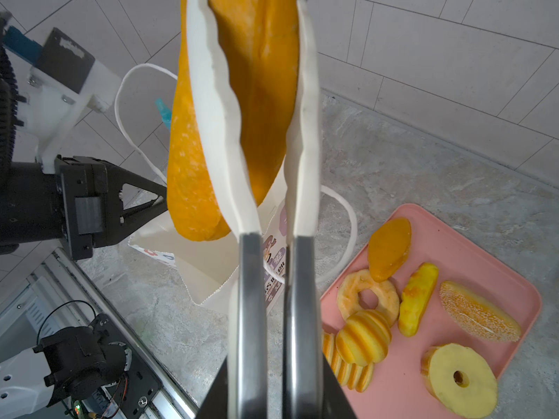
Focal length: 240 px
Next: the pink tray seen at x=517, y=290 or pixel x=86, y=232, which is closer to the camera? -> pixel x=86, y=232
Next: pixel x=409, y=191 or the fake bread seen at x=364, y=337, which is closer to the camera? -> fake bread seen at x=364, y=337
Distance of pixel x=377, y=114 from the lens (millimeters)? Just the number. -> 617
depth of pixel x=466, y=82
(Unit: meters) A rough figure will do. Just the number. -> 0.48
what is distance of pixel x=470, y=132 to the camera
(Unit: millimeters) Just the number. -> 537
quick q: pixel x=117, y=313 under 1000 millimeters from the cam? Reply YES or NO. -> YES
